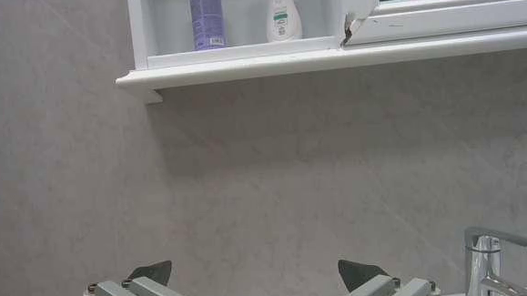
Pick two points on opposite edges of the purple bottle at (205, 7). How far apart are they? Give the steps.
Real size ≈ 4.4 cm
Edge pixels: (191, 9), (221, 5)
Apparent size = sqrt((221 - 191)^2 + (9 - 5)^2) = 30 px
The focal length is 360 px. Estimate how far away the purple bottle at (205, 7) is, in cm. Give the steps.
Distance from the camera = focal length * real size / apparent size = 360 * 4.4 / 30 = 52.8 cm
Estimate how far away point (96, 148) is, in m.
0.60
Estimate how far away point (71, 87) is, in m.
0.59
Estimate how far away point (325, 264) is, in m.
0.60
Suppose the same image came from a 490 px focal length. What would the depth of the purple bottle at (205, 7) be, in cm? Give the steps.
Distance from the camera = focal length * real size / apparent size = 490 * 4.4 / 30 = 71.9 cm
